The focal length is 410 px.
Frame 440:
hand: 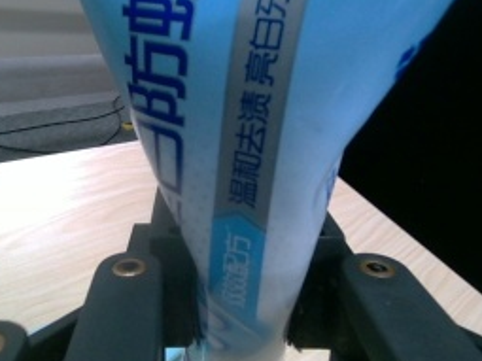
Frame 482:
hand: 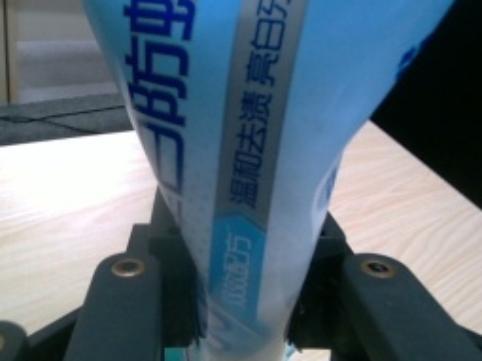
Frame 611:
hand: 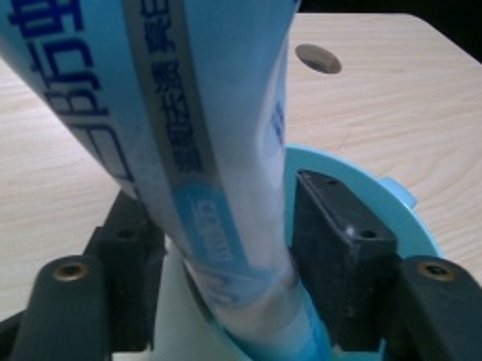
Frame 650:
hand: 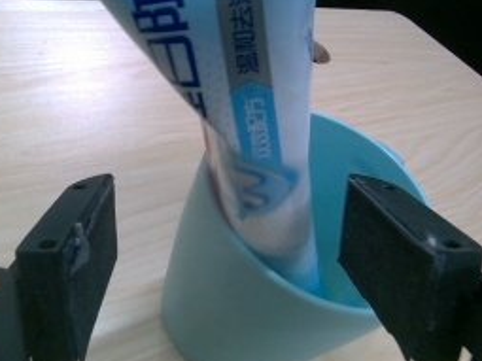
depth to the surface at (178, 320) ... 17 cm.
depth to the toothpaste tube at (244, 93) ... 7 cm.
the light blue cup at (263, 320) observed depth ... 13 cm.
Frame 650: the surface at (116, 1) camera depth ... 7 cm.
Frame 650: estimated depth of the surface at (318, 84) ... 40 cm.
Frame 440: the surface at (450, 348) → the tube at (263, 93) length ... 4 cm.
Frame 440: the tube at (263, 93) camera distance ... 6 cm.
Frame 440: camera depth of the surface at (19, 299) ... 30 cm.
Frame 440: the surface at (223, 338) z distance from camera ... 8 cm.
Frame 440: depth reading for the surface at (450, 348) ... 6 cm.
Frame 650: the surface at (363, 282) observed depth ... 10 cm.
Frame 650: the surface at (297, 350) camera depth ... 14 cm.
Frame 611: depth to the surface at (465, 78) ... 50 cm.
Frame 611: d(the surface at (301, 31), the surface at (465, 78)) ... 20 cm.
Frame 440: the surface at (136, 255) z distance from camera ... 8 cm.
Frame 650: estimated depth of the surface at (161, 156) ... 26 cm.
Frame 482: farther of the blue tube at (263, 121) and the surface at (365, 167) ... The surface at (365, 167).
